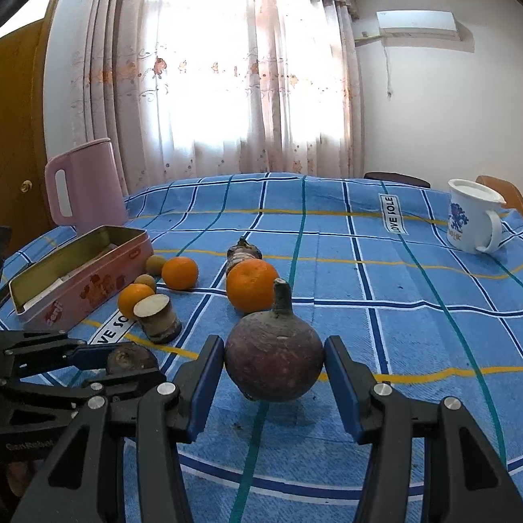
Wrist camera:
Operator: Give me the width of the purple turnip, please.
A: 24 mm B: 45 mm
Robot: B
